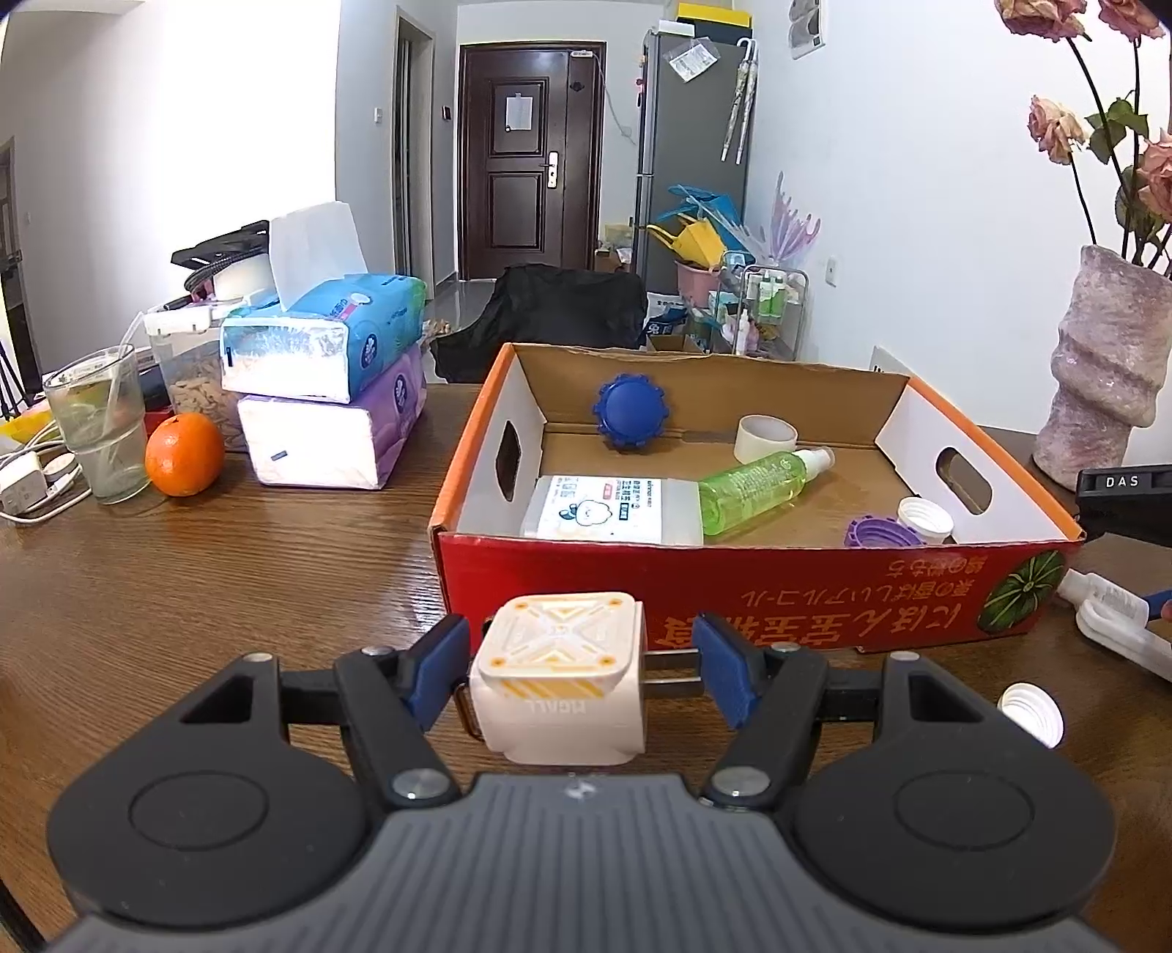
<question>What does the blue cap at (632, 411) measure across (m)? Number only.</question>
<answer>0.053</answer>
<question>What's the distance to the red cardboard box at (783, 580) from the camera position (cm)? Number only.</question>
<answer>20.2</answer>
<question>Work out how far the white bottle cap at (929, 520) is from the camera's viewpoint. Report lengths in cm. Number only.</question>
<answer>30.9</answer>
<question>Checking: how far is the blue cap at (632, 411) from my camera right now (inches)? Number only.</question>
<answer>14.8</answer>
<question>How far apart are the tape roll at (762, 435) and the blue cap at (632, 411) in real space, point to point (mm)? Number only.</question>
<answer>107</answer>
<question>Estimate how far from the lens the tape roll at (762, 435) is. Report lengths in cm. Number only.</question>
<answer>40.2</answer>
